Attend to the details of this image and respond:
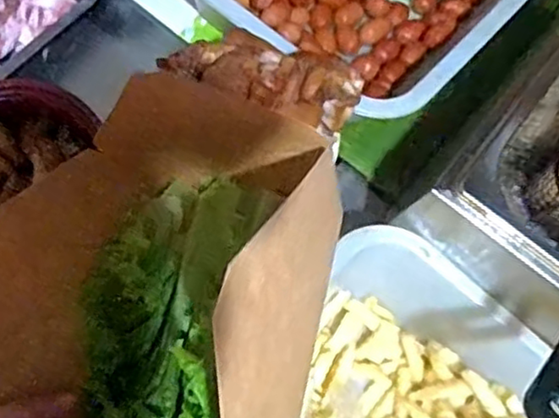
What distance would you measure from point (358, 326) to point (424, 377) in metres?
0.07

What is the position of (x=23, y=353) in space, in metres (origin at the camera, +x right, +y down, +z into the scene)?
(-0.144, 0.082, 0.338)

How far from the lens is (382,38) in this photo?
717 mm

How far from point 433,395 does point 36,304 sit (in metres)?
0.38

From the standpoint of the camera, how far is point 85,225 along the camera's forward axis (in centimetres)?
35.7

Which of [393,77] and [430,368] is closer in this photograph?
[430,368]

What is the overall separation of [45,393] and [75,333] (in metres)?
0.04

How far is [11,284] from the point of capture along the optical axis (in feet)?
1.08

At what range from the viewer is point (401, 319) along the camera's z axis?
0.63 meters

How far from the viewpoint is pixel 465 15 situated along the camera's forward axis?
742 millimetres

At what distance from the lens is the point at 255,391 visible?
27.1cm

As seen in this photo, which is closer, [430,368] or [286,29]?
[430,368]

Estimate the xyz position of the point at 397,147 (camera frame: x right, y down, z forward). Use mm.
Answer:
(110, -60, 677)

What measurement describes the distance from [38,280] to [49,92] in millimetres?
277

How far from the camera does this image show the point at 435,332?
618mm

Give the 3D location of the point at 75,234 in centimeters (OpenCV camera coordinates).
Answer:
(-11.7, 1.5, 35.4)

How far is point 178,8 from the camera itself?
71.0cm

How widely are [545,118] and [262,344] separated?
470mm

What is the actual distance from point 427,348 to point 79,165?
389 millimetres

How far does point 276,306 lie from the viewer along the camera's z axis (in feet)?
0.91
